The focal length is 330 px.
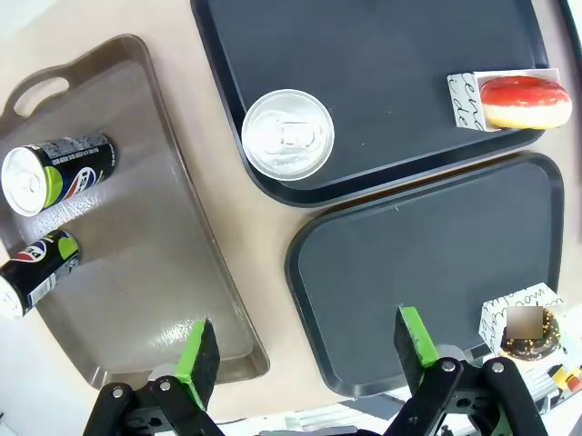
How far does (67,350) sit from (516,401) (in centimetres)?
49.0

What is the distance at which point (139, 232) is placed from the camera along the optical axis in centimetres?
31.8

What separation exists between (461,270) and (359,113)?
0.209 metres

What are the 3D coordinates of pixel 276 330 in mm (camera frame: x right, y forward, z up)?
(-16, 362, -122)

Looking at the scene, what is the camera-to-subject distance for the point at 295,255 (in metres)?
0.325

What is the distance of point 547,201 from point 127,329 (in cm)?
53.8

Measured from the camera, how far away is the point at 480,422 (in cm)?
8.8

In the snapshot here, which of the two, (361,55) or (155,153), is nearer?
(361,55)

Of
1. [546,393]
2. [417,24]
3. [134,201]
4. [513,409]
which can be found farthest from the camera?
[546,393]

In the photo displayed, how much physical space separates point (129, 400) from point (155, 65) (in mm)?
276

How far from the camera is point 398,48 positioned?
260 mm

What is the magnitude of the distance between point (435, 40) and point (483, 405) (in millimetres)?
295

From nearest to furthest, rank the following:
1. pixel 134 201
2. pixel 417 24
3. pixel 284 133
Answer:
pixel 284 133 → pixel 417 24 → pixel 134 201

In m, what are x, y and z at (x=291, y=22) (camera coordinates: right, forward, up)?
(0.000, 0.252, 0.176)

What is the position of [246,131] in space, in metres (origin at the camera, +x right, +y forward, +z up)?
(-0.024, 0.177, 0.051)

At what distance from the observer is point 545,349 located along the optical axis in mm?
279

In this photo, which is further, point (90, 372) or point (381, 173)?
point (90, 372)

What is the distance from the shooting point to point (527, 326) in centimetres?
30.5

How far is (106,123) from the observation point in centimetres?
27.9

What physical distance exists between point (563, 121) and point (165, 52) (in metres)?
0.350

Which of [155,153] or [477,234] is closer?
[155,153]

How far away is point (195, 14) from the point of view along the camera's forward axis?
245 mm

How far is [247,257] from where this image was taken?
0.331 meters
